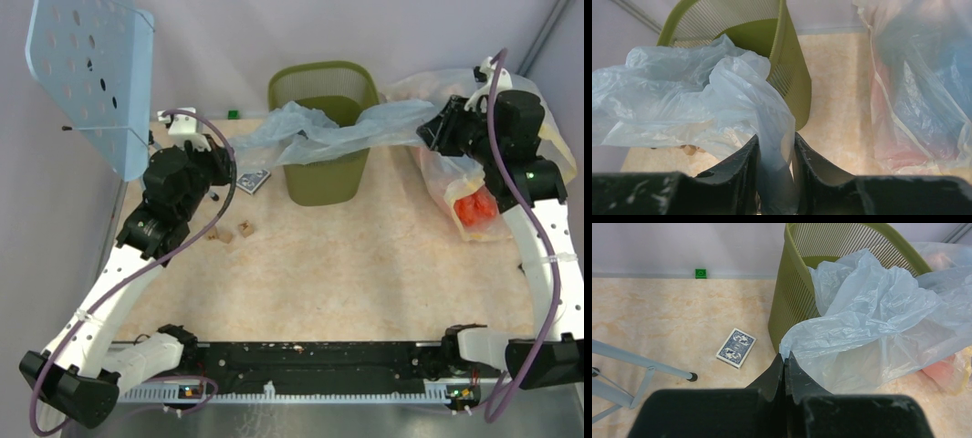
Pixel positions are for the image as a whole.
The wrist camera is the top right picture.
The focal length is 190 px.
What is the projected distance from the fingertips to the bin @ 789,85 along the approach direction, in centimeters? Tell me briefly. About 17.6cm.
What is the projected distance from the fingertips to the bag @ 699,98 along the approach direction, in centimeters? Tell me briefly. About 7.3cm.
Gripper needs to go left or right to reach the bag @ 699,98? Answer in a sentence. It's left for the bag @ 699,98.
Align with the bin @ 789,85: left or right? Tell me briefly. From what I can see, right.
